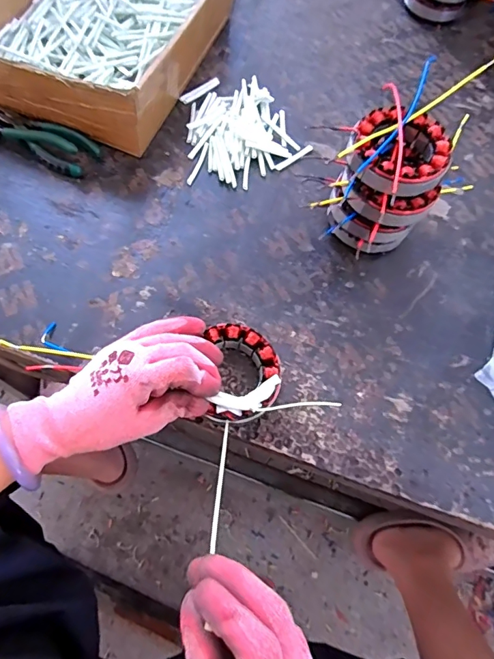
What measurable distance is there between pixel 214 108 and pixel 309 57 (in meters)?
0.19

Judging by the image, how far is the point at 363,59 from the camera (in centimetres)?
61.7

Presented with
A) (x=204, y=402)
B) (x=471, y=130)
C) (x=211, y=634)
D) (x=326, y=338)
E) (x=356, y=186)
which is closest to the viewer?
(x=211, y=634)

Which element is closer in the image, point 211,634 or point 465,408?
point 211,634

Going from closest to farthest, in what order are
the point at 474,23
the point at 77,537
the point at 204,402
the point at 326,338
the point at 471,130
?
the point at 204,402, the point at 326,338, the point at 471,130, the point at 474,23, the point at 77,537

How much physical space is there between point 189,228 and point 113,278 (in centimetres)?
9.9

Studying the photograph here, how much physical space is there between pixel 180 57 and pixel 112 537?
822 millimetres

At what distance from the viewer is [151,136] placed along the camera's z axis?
49.6 centimetres

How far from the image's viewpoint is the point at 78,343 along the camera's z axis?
0.41 m

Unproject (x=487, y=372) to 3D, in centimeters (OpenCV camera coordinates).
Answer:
(19.5, 3.3, 37.9)

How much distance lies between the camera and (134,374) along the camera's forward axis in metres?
0.32

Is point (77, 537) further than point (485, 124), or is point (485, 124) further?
point (77, 537)

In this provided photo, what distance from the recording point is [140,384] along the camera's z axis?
317 millimetres

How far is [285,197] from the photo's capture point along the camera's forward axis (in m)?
0.50

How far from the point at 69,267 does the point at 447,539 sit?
25.74 inches

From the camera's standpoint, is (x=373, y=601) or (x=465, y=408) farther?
(x=373, y=601)

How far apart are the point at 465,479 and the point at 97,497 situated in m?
0.70

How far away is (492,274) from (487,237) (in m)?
0.05

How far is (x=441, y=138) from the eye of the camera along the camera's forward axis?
39.2 centimetres

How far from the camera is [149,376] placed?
1.045 ft

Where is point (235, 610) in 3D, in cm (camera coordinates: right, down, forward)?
(-0.7, 14.4, 24.2)

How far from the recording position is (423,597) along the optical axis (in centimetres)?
60.0

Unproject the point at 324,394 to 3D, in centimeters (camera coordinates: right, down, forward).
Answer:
(7.0, 5.8, 41.8)
